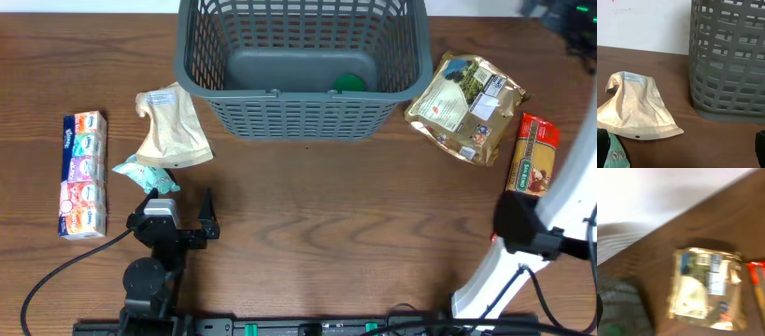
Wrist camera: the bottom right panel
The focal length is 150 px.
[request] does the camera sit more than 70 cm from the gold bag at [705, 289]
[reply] no
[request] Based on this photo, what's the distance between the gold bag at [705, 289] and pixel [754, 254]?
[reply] 20 cm
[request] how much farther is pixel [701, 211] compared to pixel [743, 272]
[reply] 10 cm
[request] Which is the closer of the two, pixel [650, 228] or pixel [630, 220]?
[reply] pixel [630, 220]
